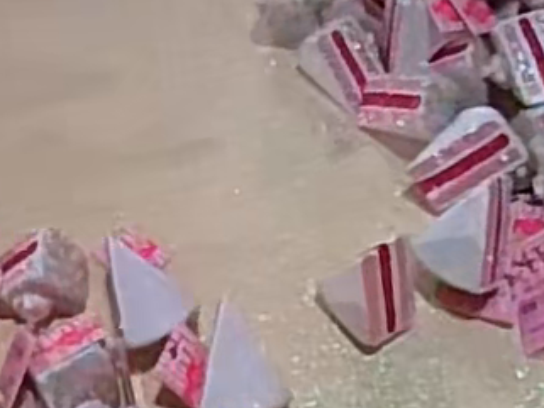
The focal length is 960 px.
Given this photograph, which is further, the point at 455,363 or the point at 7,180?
the point at 7,180

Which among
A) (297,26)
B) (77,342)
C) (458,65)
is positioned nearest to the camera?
(77,342)

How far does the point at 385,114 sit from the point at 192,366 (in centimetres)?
27.2

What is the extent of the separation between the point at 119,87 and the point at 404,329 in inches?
15.37

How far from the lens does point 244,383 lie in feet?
2.248

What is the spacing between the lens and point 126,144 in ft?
3.020

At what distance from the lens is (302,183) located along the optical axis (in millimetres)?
860

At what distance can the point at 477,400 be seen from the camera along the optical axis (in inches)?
28.61

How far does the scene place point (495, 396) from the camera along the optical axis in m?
0.728

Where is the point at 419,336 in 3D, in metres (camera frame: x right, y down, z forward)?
(0.112, 0.100, 0.753)

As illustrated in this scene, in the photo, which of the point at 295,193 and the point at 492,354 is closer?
the point at 492,354

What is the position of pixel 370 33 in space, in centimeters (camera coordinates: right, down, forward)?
(9.2, -16.1, 90.2)

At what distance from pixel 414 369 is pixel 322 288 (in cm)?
9.3

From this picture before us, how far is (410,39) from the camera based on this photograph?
86.8cm

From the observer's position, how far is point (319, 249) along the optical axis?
2.738 ft

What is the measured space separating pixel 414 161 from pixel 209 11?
1.041 feet

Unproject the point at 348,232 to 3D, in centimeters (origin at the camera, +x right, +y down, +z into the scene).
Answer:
(6.5, 2.4, 83.3)

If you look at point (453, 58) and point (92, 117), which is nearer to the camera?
point (453, 58)

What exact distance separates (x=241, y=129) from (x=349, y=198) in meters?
0.125

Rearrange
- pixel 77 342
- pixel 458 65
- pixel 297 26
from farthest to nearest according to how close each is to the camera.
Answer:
pixel 297 26
pixel 458 65
pixel 77 342

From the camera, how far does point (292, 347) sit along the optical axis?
2.447 ft

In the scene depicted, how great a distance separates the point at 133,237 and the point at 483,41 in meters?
0.351

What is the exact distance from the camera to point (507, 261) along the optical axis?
77.3cm
